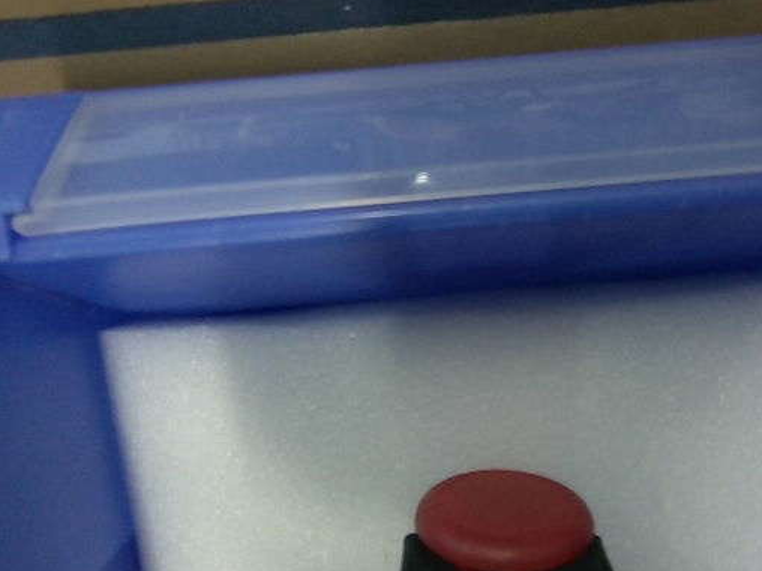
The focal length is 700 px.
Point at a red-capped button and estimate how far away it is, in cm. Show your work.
Location: (500, 525)
Endpoints: (416, 526), (591, 526)
Span in the image = 591 - 416 = 175 px
True span ≈ 3.6 cm
Distance = focal length · true span / span in the image = 700 · 3.6 / 175 = 14.4 cm
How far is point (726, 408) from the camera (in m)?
0.167
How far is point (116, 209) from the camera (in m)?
0.121
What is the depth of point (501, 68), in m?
0.139
